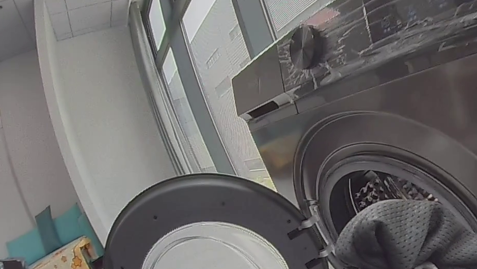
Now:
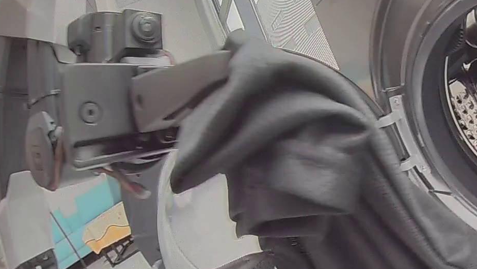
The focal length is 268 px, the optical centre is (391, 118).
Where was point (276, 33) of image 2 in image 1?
[210, 86]
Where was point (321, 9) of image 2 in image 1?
[256, 136]
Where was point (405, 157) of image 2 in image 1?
[324, 246]
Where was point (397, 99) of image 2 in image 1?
[314, 208]
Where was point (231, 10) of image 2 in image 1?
[168, 57]
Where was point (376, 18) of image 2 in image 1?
[296, 157]
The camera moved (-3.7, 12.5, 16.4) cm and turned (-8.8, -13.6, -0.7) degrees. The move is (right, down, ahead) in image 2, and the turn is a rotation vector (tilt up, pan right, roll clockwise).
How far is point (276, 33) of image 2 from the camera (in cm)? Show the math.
In image 1: (210, 86)
Lens distortion: too large to triangulate
Estimated depth ≈ 221.6 cm
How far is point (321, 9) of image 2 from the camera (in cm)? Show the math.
In image 1: (256, 136)
Lens distortion: too large to triangulate
Estimated depth ≈ 41.3 cm
